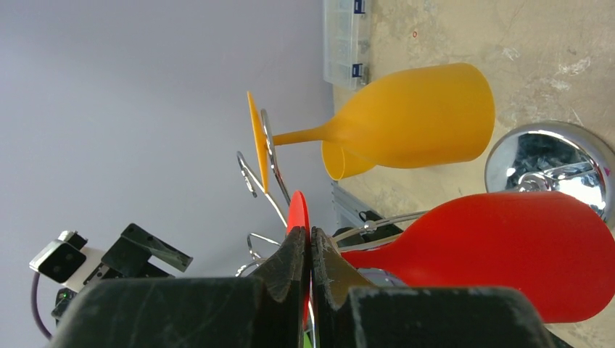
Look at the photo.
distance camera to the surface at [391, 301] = 3 cm.
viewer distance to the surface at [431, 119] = 21 cm.
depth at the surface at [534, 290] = 16 cm.
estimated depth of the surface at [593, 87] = 31 cm.
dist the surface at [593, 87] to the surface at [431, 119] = 23 cm.
